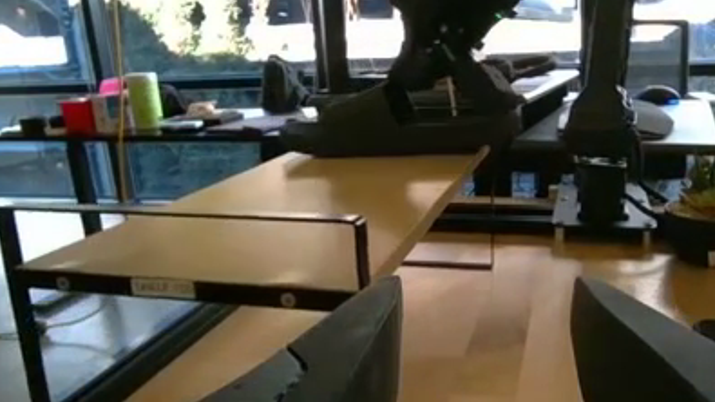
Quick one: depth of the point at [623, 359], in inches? Close to 3.0 inches.
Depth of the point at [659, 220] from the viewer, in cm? 67.0 centimeters or so.
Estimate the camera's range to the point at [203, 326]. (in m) Looks like 0.579 meters.
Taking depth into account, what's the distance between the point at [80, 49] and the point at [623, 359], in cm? It comes to 393.3 centimeters.
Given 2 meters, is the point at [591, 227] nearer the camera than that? yes
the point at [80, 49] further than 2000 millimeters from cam yes
